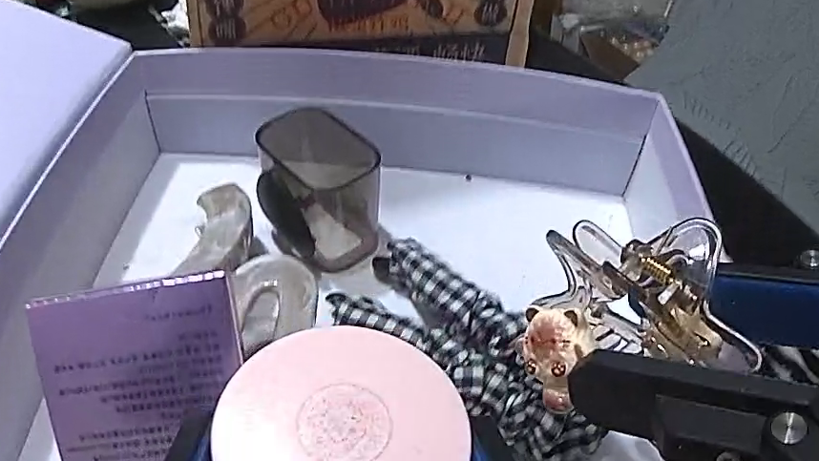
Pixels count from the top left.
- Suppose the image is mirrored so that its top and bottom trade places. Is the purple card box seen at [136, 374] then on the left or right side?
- Left.
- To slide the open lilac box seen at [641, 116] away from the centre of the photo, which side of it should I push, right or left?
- Left.
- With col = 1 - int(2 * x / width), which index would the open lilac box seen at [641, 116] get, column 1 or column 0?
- Column 0.
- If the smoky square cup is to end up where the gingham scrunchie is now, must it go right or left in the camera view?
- Right.
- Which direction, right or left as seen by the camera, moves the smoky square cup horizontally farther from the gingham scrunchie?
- Left.
